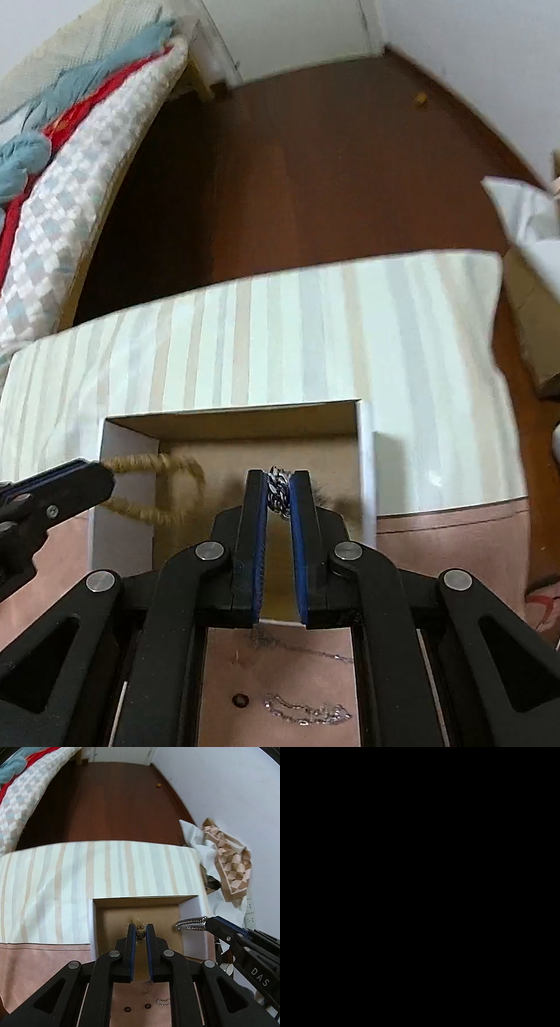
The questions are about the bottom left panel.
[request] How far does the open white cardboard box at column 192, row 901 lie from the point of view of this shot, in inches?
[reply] 9.1 inches
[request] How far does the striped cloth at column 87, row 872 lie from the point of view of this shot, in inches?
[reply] 9.7 inches
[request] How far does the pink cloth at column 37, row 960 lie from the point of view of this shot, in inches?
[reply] 6.5 inches
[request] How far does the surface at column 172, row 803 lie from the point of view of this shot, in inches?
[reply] 45.2 inches
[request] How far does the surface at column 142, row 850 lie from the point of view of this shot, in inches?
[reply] 11.7 inches
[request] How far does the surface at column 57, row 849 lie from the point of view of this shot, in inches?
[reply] 9.6 inches
